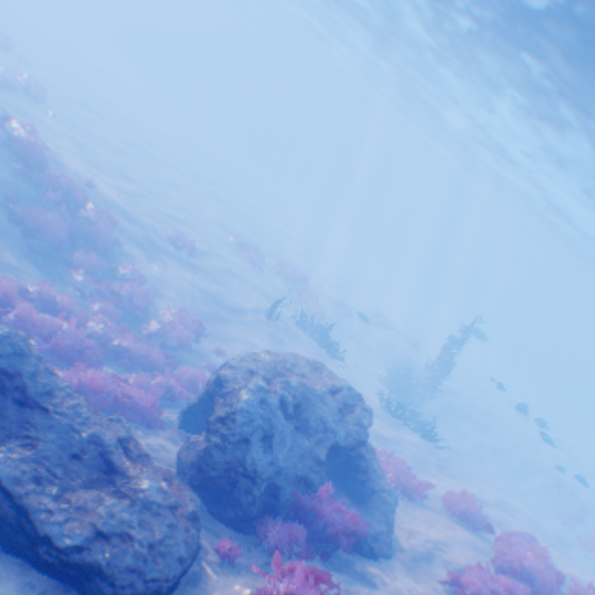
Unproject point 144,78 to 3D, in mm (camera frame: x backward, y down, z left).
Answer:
(-75478, -24368, 17864)

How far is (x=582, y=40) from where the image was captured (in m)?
19.7

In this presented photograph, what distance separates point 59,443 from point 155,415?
473cm

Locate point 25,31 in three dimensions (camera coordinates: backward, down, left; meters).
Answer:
(-45.41, -17.72, 18.82)

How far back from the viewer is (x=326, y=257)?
49.3 m

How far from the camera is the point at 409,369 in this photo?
33.4m

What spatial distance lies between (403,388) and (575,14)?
18811 mm

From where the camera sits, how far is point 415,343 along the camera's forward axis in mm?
39668

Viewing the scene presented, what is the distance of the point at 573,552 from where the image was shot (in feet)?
76.3

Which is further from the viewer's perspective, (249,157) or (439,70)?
(249,157)

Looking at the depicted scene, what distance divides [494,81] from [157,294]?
19.1 meters

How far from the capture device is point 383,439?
20.8 meters

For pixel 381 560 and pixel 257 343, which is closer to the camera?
pixel 381 560

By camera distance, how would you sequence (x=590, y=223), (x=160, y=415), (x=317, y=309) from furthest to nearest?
(x=590, y=223), (x=317, y=309), (x=160, y=415)

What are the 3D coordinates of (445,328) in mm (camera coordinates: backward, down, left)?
(-62629, 3597, -15048)

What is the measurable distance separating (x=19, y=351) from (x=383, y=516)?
806cm

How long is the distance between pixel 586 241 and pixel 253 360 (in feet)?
144

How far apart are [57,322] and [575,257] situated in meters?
58.0

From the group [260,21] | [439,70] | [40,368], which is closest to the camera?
[40,368]

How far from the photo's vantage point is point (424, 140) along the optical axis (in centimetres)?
6578

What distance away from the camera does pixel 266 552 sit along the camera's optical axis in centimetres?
905

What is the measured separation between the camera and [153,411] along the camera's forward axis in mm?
12346
